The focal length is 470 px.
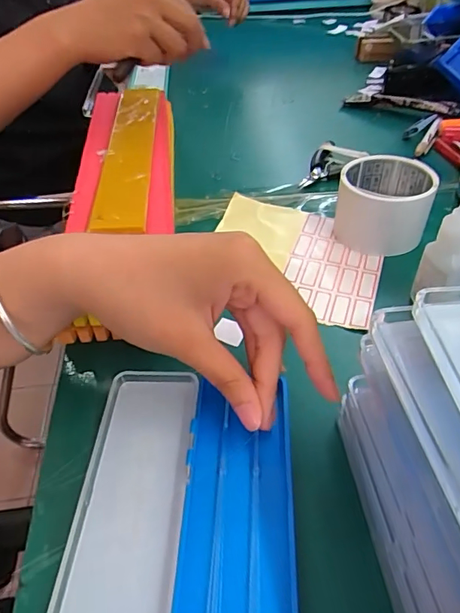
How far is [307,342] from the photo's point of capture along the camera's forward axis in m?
0.235

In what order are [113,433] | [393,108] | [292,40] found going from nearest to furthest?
[113,433] < [393,108] < [292,40]

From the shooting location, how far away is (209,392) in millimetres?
289

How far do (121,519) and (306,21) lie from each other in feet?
3.301

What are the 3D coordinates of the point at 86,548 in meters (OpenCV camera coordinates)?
(-0.071, 0.120, 0.233)

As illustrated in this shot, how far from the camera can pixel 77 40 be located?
1.389 feet

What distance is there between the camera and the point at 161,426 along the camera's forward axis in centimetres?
28.3

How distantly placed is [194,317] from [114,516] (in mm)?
112

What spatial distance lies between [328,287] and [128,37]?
0.949 ft

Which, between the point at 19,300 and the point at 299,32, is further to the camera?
the point at 299,32

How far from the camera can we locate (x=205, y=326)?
0.793 feet

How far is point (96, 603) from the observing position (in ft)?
0.707

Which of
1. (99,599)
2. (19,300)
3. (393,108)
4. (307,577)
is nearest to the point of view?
(99,599)

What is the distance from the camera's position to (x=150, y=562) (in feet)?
0.752

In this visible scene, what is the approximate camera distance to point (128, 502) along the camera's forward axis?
250 mm

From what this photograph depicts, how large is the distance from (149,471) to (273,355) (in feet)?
0.315

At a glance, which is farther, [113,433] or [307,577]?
[307,577]

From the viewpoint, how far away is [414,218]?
1.219 feet

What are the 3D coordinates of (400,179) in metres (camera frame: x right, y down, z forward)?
(0.150, -0.112, 0.415)

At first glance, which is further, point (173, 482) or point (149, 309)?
point (173, 482)

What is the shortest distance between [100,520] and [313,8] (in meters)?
1.157

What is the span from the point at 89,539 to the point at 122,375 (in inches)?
3.81

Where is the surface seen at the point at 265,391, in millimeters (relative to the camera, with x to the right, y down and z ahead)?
(19, 46, 253)
